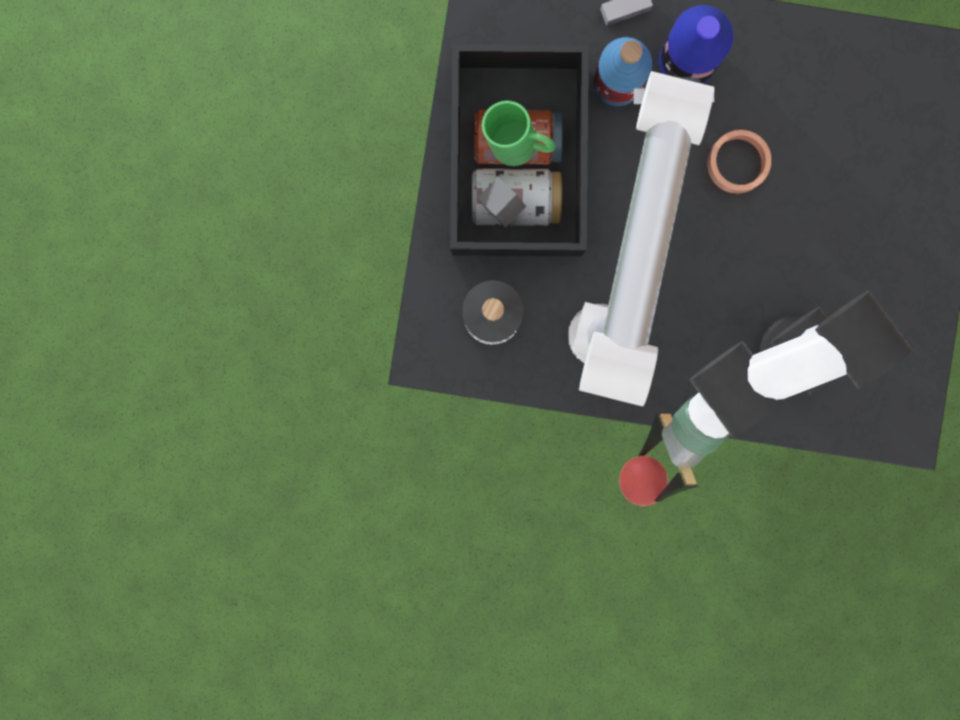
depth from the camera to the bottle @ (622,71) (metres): 3.0
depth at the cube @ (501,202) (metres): 3.1
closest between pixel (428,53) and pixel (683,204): pixel (683,204)
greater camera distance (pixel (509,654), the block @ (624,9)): pixel (509,654)
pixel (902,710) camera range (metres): 3.9
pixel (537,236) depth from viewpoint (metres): 3.2
